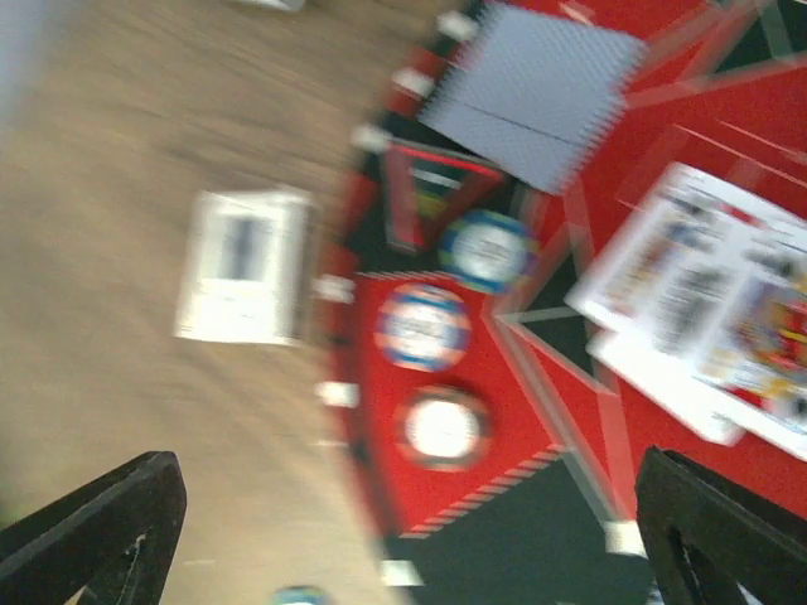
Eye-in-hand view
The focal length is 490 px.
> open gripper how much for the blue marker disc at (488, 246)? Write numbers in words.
four centimetres
